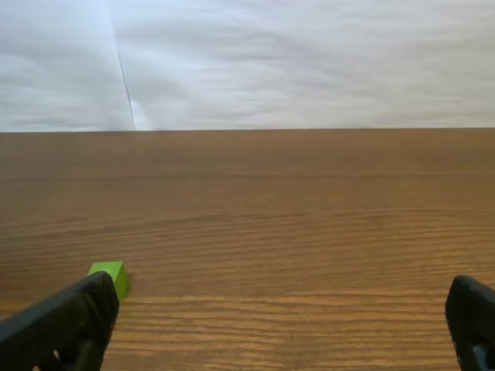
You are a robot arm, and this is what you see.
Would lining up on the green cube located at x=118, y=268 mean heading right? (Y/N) N
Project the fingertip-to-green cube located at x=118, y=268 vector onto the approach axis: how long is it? Estimated 0.134 meters.
